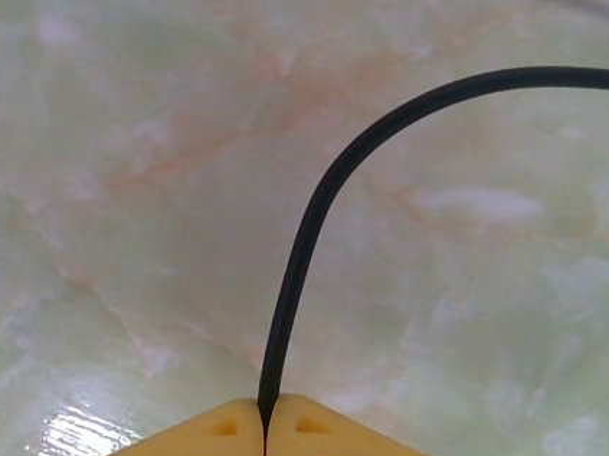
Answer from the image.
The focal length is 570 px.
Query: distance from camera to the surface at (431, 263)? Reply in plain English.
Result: 13.7 cm.
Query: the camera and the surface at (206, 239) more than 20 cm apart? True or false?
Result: false
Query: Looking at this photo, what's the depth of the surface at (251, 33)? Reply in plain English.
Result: I'd estimate 13.2 cm.
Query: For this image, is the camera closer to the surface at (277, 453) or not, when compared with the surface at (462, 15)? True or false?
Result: true
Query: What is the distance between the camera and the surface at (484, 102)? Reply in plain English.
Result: The camera is 13.7 cm from the surface at (484, 102).
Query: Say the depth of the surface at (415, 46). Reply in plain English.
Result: 13.5 cm.
